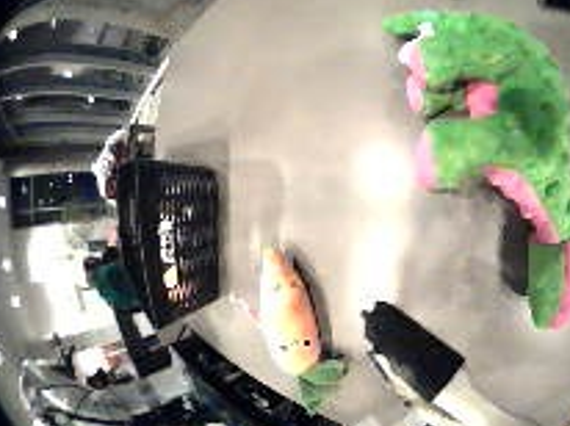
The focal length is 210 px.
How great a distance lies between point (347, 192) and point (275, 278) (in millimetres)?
120

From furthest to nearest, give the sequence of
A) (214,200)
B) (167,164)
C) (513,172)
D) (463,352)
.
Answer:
(214,200)
(167,164)
(463,352)
(513,172)

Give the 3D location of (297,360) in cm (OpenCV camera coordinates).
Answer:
(0.6, 16.6, 20.4)

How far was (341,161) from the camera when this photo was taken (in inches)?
8.21

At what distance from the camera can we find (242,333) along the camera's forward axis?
37.0cm

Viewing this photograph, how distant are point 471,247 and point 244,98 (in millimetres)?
364

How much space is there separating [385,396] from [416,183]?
25.9 centimetres

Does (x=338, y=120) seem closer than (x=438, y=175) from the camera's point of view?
No

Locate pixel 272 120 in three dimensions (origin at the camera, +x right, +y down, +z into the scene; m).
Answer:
(-0.021, -0.127, 0.276)

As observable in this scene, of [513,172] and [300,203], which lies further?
[300,203]

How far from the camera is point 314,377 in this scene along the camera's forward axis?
20.8 cm

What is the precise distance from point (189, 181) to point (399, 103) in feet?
1.032

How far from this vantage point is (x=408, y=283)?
16.6 centimetres

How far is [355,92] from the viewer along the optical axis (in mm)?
192

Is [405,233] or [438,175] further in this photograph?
[405,233]

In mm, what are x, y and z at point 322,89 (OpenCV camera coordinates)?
(38, -145, 220)

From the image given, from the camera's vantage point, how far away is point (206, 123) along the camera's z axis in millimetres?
403

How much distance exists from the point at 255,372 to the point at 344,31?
57.9cm

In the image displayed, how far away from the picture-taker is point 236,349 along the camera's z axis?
39.7cm

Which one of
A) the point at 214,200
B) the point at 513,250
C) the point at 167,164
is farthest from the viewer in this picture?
the point at 214,200

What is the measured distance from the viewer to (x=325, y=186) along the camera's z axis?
0.224 m

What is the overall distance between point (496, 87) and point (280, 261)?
9.84 inches

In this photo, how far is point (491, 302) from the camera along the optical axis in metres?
0.112
